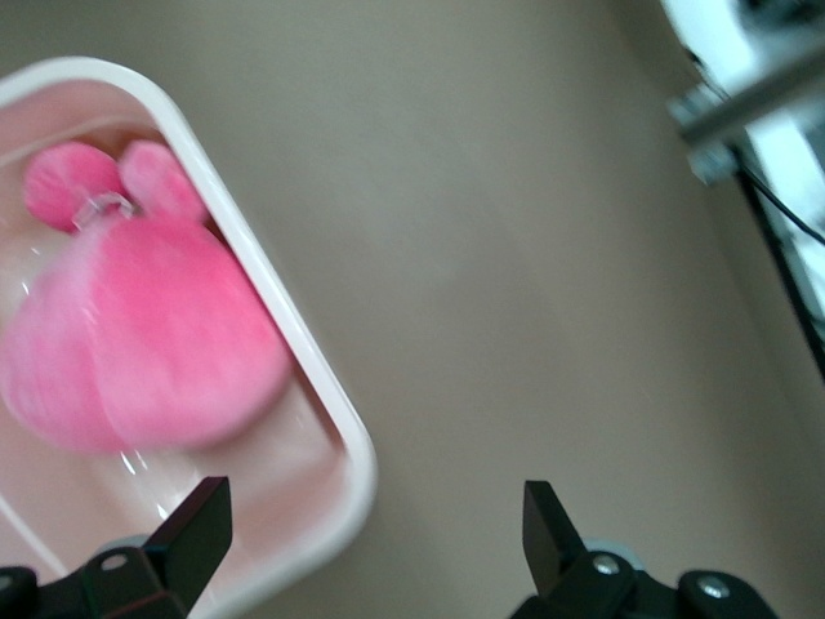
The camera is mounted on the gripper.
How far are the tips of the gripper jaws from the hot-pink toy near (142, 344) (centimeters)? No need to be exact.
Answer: 21 centimeters
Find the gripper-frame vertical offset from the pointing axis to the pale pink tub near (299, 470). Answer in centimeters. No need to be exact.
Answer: down by 10 centimeters
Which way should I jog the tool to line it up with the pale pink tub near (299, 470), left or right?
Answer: left
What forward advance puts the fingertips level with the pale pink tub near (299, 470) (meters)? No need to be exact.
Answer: 0.23 meters
